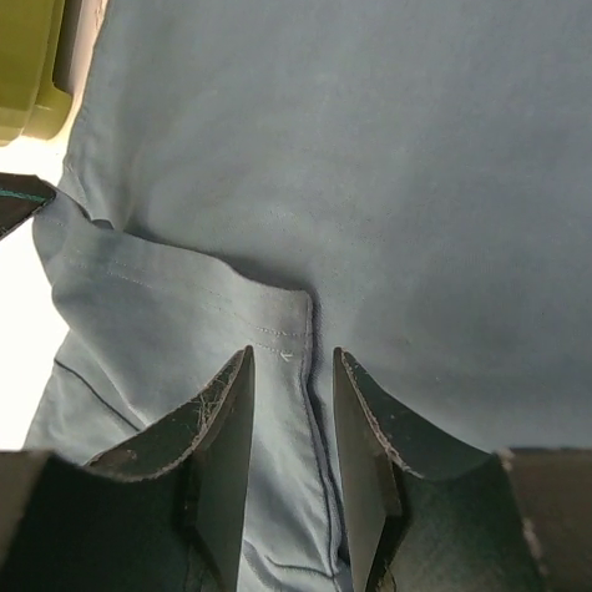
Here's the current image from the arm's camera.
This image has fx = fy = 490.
the shirt at (x=401, y=143) horizontal side vs hand: Right.
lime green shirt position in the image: Not in view.
